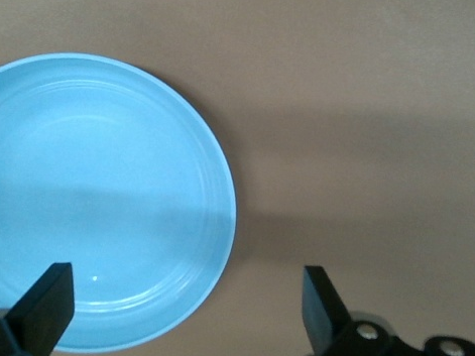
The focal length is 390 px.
How far in front of the end effector tip, along its axis, is the blue plate @ (x=76, y=197)? [m] Return JSON.
Answer:
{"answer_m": 0.100}
Does the blue plate @ (x=76, y=197) appear on the left or right relative to the tool tip? Return JSON.
Answer:
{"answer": "left"}
How much higher or lower than the tool line is the blue plate @ (x=76, y=197), as seen by the wrist camera? [m] Return JSON. Count down as positive.
Answer:
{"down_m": -0.005}
